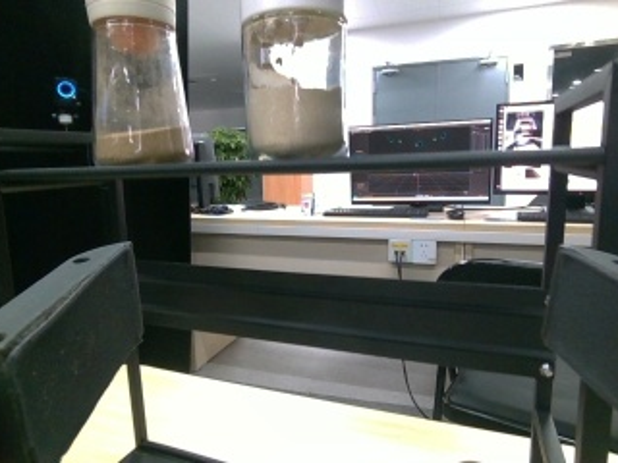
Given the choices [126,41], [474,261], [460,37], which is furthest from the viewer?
[460,37]

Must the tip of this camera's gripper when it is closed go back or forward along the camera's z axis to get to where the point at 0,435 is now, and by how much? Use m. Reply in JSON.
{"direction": "back", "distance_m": 0.056}

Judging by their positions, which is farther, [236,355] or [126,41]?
[236,355]

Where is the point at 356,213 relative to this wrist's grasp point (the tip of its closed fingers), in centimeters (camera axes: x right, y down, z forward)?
(19.5, -8.5, 169.6)

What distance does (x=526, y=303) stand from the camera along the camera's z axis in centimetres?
26.1

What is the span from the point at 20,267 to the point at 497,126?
1791 millimetres

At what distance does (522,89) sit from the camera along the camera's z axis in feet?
9.686

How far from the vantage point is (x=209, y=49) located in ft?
12.723

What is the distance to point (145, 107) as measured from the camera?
27.1cm

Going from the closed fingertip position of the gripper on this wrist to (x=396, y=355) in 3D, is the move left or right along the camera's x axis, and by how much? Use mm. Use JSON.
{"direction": "right", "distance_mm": 56}

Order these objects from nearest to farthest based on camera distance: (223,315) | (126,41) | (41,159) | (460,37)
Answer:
(126,41), (223,315), (41,159), (460,37)

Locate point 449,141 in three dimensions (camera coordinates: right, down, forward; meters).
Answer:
(0.590, -0.380, 1.779)

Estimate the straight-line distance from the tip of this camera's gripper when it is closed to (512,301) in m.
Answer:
0.198

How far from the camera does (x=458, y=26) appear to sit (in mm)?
3096

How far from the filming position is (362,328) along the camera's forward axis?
30.9 centimetres

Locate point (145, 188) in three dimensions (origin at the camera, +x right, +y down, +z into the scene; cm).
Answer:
(-59.7, -15.9, 152.8)

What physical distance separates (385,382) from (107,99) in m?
1.696

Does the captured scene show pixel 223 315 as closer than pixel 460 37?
Yes

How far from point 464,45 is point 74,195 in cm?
283.3

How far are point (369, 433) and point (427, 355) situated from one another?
22.7 centimetres

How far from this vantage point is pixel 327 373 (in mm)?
1841

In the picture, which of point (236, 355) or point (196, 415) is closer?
point (196, 415)

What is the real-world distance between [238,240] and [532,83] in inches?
94.97

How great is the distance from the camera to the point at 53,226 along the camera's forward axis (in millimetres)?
1443

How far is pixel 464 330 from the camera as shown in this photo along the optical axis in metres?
0.280

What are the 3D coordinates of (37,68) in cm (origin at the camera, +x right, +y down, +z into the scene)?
(-90.5, -54.5, 137.7)

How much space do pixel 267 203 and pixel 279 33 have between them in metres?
2.070
